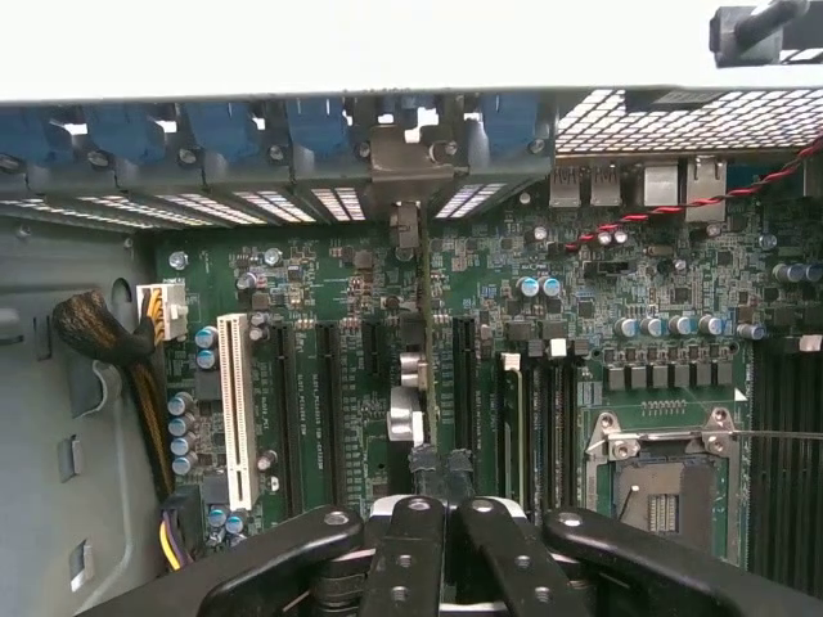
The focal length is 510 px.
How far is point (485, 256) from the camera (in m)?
0.231
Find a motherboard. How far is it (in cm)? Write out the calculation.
Location: (587, 366)
Opposite edges: (168, 378), (756, 375)
Apparent size = √((756 − 168)² + (378 − 375)²) = 588 px
Real size ≈ 27.6 cm
Distance = focal length × real size ÷ apparent size = 510 × 27.6 ÷ 588 = 23.9 cm
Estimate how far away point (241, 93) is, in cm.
7.7
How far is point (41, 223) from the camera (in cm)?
16.0
